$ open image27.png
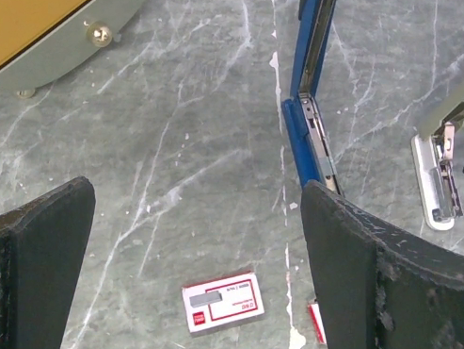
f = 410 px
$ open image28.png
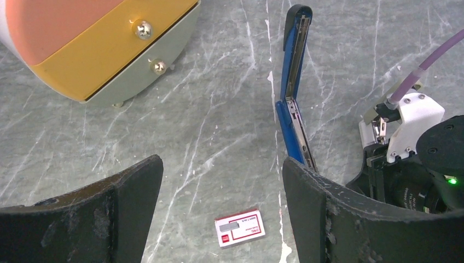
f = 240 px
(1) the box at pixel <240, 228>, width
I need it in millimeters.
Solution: 39
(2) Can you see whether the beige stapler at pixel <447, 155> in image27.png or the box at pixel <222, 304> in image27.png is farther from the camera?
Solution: beige stapler
